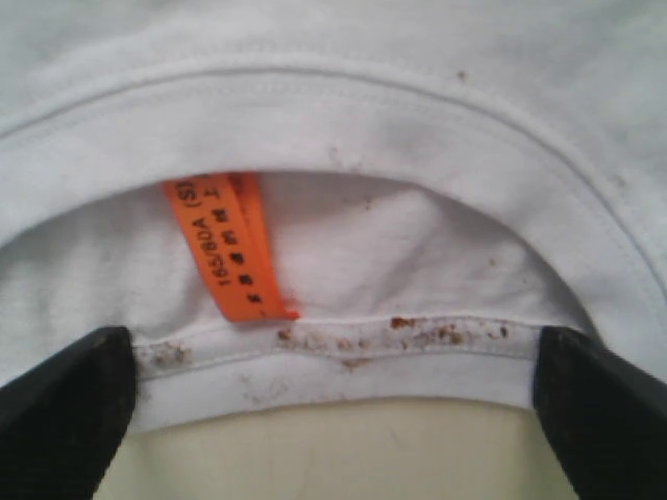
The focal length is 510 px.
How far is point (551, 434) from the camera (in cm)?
11.2
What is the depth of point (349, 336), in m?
0.11
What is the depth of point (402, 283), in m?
0.11
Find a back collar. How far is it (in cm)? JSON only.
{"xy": [344, 359], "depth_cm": 11.6}
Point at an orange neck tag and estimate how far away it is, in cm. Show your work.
Location: (235, 250)
Opposite edges: (195, 261), (267, 238)
Apparent span = sqrt((267 - 195)^2 + (261 - 238)^2) = 76 px
Physical span ≈ 1.6 cm
Distance = focal length * physical span / apparent span = 510 * 1.6 / 76 = 10.7 cm
